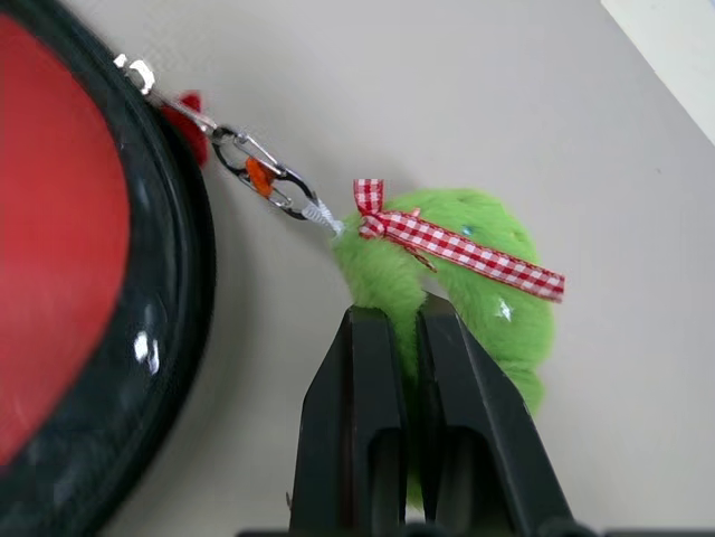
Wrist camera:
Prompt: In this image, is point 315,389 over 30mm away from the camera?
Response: yes

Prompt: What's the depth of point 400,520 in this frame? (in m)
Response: About 0.067m from the camera.

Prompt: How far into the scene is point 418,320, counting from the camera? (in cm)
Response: 8.3cm or so.

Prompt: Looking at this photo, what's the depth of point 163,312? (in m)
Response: I'd estimate 0.112m.

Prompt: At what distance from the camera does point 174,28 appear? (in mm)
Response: That's 141mm.

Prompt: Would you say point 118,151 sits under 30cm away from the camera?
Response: yes

